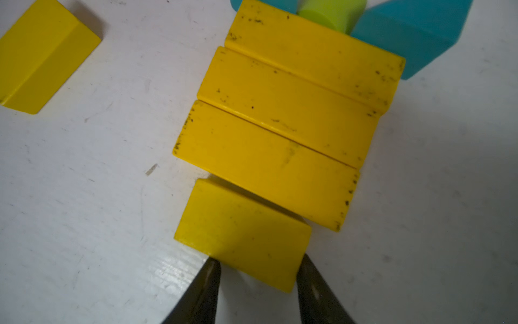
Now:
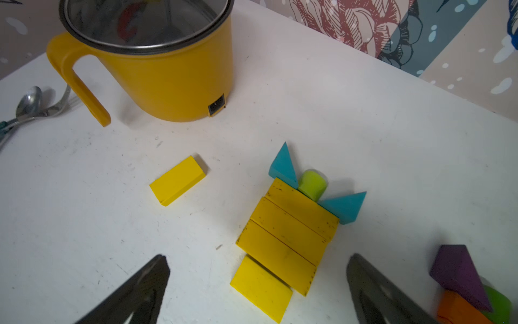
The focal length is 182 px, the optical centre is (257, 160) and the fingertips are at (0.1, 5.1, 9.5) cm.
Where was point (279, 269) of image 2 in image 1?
[275, 190]
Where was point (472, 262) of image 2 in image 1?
out of view
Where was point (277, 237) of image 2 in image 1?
[262, 125]
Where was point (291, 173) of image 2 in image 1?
out of view
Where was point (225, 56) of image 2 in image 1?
out of view
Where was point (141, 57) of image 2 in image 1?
out of view
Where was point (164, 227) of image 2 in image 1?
[41, 153]
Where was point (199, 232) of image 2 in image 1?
[108, 149]
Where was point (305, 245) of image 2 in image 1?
[329, 130]
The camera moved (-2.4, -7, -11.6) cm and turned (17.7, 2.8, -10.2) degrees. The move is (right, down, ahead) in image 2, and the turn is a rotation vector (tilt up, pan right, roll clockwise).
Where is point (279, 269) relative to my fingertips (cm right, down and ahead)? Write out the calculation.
Same point in image 1: (275, 190)
Lens distortion: small
Without the rotation = (275, 190) rotated by (-17.7, -2.8, 10.2) degrees = (256, 255)
Disparity in x = 256 − 279 = -23 px
Pixels from centre = 256 − 257 = -1 px
Depth = (focal length × move right − pixels from centre × move ahead) ÷ disparity = (182 × (-2.4) − (-1) × (-11.6)) ÷ (-23) = (-436.8 − 11.6) ÷ (-23) = -448.4 ÷ (-23) = 19.5 cm
Right of the camera ≈ 2.4 cm
Down from the camera ≈ 10.9 cm
Offset = (right, down, depth) − fingertips = (2.4, 10.9, 19.5) − (0.1, 5.1, 9.5) = (2.3, 5.8, 10.0) cm
Between the fingers? no
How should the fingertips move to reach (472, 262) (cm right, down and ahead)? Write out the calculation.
Same point in image 1: out of view, so can't triangulate
Estimated depth ≈ 19.6 cm
Right of the camera ≈ 23.3 cm
Down from the camera ≈ 10.3 cm
Offset = (right, down, depth) − fingertips = (23.3, 10.3, 19.6) − (0.1, 5.1, 9.5) = (23.2, 5.2, 10.1) cm
Between the fingers? no
